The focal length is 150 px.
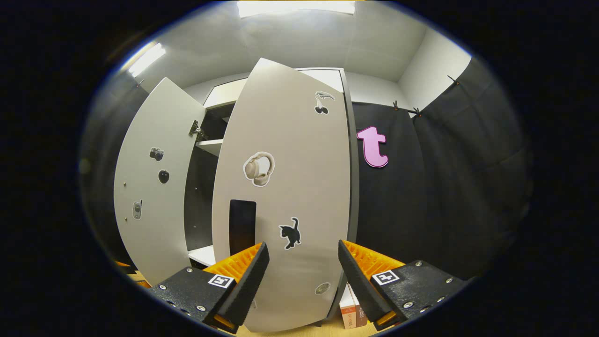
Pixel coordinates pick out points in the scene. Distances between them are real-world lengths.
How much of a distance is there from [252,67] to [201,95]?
0.731 m

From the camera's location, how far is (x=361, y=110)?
2.634 ft

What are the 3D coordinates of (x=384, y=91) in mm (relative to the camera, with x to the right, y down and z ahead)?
(967, -1068, 1289)

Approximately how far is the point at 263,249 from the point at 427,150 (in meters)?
0.964

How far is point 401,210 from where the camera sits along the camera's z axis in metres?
0.619

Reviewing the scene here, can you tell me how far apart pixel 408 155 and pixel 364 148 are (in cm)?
27.8

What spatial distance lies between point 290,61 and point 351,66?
0.735 meters

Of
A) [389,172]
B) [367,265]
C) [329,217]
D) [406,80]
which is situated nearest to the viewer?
[367,265]

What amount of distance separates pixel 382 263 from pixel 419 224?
0.793 m

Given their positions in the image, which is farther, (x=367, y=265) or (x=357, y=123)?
(x=357, y=123)

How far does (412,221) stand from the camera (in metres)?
0.588

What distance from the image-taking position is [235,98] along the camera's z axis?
1.261 ft

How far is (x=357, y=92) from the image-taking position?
1.313 metres

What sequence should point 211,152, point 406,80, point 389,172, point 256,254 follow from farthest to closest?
point 406,80
point 389,172
point 211,152
point 256,254

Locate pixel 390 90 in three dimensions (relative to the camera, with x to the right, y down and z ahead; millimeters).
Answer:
(1070, -1102, 1283)

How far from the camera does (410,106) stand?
3.824 ft

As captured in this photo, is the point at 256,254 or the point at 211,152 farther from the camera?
the point at 211,152

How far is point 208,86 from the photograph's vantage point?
1.365 m

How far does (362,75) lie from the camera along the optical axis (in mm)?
1389

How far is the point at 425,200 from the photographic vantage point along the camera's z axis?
1.956ft

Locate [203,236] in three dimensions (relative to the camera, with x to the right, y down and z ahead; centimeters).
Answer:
(-37.1, 27.8, 43.3)

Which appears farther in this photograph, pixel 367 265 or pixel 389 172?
pixel 389 172

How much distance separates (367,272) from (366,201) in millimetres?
656
